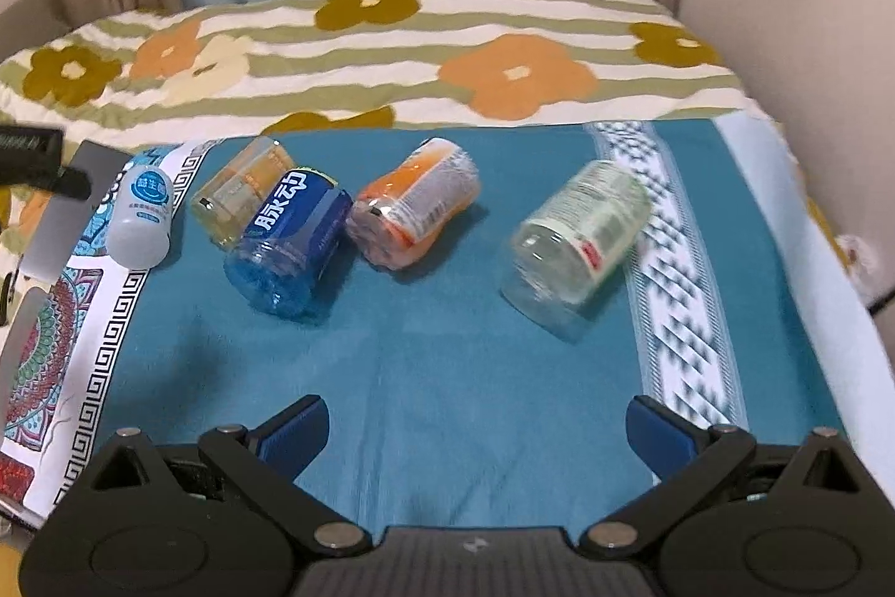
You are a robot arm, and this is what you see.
A point one quarter of the way from the blue cup near <289, 245> toward the white cup near <142, 211> lies on which side of the blue cup near <289, 245>, right or left? -> left
After rotating the image 360 degrees, does the white cup near <142, 211> appear to the left of the blue cup near <289, 245>? -> yes
In the camera image, which one lacks the other on its right side: the yellow-orange cup near <242, 189> or the orange cup near <414, 205>? -> the orange cup
